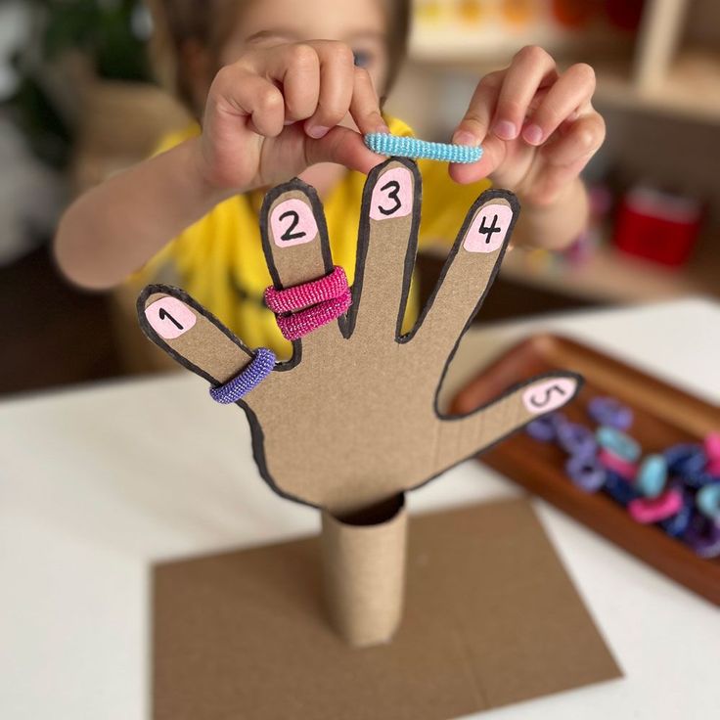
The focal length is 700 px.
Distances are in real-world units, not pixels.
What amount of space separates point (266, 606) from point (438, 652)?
13 centimetres

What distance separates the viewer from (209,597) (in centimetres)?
53

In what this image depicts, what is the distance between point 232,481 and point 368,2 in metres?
0.40

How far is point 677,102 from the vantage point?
1.15 meters

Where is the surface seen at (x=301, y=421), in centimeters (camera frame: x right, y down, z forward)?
(-3, 3, 40)

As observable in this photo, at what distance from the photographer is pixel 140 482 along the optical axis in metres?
0.62

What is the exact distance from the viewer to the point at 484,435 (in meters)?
0.45

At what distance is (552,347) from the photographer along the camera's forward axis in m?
0.75

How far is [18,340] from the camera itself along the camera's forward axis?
1.68 m

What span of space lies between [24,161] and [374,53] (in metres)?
1.67

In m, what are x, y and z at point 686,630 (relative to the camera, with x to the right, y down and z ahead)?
(0.24, 0.20, 0.51)

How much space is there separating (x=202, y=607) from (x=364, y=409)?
9.0 inches

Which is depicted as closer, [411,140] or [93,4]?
[411,140]

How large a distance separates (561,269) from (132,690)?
122cm

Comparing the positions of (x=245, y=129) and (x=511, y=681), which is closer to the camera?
(x=245, y=129)

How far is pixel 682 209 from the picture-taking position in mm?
1433

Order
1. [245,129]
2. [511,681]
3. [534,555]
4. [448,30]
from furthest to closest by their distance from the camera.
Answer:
[448,30]
[534,555]
[511,681]
[245,129]

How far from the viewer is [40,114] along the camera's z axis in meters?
1.66

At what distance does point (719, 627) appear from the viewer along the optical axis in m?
0.51

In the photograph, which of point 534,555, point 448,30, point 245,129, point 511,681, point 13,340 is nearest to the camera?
point 245,129

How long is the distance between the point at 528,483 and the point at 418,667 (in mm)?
194

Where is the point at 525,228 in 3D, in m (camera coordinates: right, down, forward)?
(0.13, -0.10, 0.54)
